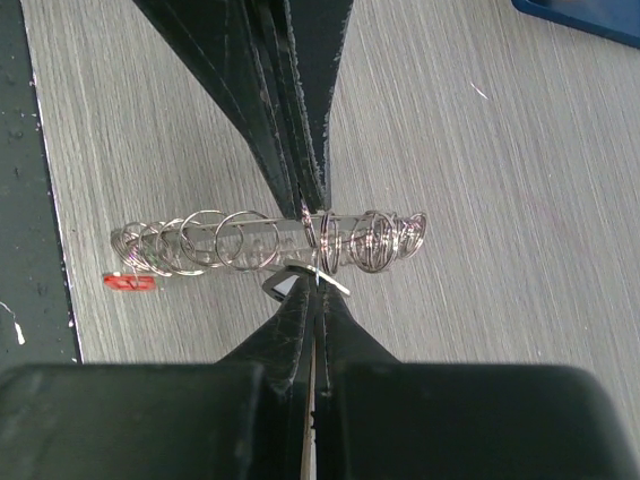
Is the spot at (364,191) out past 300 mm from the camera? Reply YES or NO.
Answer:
YES.
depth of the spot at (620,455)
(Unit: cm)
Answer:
3.0
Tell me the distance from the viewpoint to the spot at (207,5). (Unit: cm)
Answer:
7.8
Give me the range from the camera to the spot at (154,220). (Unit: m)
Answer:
0.316
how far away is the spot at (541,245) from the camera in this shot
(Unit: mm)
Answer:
422
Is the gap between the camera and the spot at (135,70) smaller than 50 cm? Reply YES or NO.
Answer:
YES.
